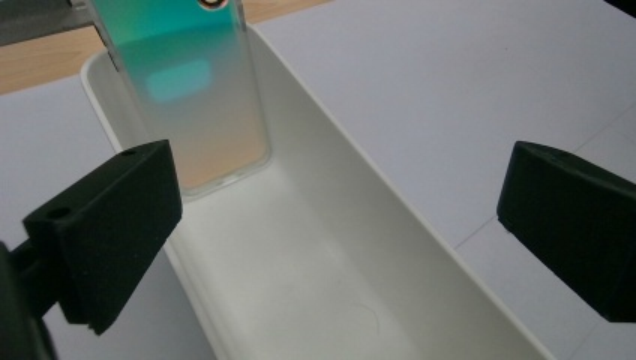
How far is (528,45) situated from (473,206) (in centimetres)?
26.3

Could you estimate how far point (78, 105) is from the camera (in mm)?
264

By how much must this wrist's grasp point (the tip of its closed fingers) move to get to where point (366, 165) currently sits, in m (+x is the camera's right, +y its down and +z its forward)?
(0.018, -0.002, 0.046)

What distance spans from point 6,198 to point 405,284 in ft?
0.86

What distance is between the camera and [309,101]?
0.17 meters

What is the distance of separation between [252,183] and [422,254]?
0.454 ft

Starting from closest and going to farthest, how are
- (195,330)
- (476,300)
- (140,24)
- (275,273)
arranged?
(476,300)
(140,24)
(195,330)
(275,273)

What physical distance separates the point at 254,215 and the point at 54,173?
0.479ft

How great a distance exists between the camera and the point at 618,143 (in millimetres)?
319

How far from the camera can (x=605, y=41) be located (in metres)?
0.42

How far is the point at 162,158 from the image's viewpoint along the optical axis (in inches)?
3.25

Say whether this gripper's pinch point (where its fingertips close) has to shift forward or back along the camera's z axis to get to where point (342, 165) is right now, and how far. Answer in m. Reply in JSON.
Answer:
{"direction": "forward", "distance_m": 0.065}

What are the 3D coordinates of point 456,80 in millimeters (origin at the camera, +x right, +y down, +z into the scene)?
(145, -105, 340)

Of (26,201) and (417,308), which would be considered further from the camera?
(26,201)

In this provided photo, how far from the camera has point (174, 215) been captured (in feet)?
0.28

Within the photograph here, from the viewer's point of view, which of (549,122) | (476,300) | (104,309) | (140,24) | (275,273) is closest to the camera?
(104,309)

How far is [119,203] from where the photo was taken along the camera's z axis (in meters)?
0.07

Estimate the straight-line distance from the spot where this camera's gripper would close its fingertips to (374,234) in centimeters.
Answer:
8.4

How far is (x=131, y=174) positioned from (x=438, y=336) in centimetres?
16.6

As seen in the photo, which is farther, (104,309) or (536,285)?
(536,285)

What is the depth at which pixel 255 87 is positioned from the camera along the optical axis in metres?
0.22

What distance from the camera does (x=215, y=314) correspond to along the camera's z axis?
0.630 ft

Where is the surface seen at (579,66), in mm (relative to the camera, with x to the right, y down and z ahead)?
(309, -134, 381)

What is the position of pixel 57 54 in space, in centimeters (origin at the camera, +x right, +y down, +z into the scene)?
(-25.7, -12.4, 31.9)

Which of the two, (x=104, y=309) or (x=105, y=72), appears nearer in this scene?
(x=104, y=309)

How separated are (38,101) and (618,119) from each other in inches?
21.51

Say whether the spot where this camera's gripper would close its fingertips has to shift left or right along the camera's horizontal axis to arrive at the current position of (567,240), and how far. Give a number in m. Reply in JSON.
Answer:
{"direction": "right", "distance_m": 0.049}
